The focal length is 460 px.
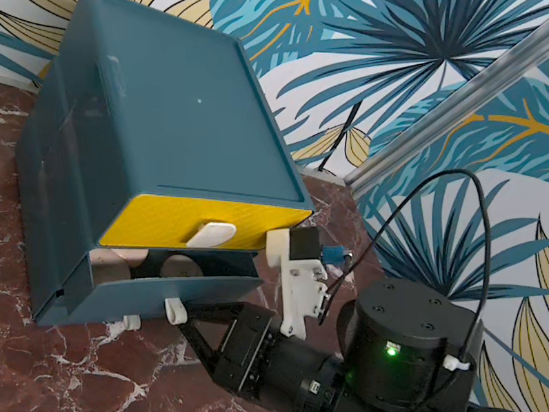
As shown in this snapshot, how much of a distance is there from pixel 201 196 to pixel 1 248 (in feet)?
0.796

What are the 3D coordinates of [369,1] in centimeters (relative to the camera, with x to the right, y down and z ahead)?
(12.0, -26.6, 71.4)

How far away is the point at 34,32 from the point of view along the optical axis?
1.748ft

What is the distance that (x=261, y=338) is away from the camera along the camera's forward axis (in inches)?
14.29

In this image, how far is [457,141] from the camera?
3.177 feet

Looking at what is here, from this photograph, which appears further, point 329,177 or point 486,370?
point 329,177

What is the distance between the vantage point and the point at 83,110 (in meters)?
0.374

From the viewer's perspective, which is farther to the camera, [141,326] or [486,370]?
[486,370]

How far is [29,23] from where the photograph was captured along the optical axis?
20.56 inches

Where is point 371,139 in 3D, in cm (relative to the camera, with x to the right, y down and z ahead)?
(17.1, -11.9, 99.1)

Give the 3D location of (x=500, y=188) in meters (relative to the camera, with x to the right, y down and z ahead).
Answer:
(0.351, -0.025, 0.907)

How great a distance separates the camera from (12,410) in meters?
0.365

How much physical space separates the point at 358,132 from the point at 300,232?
0.573 meters

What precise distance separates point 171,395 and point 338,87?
0.553 metres

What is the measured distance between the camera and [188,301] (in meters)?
0.446

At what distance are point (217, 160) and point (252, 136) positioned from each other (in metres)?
0.061

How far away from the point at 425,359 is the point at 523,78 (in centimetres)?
73.9

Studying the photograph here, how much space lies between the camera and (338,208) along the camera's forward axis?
955mm

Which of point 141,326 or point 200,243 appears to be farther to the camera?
point 141,326

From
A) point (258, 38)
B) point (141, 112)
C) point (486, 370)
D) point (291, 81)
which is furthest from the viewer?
point (486, 370)

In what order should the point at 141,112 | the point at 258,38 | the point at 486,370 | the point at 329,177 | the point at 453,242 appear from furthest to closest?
1. the point at 329,177
2. the point at 453,242
3. the point at 486,370
4. the point at 258,38
5. the point at 141,112

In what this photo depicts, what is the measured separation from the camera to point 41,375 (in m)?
0.399

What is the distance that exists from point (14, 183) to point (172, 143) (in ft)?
0.804
